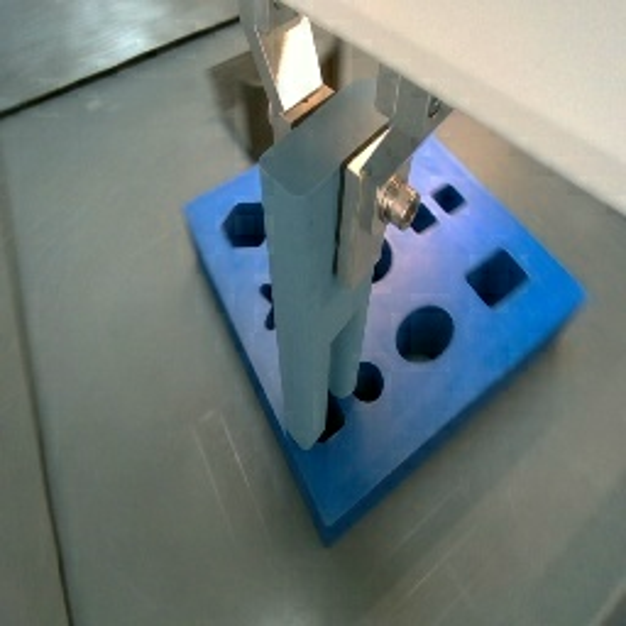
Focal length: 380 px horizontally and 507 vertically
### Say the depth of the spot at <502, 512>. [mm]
260 mm

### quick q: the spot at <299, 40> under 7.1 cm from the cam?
no

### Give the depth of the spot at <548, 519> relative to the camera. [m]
0.257 m

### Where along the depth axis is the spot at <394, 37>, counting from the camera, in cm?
7.6 cm

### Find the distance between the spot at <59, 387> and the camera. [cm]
30.8 cm

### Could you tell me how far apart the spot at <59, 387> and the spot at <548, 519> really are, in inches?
14.7 in

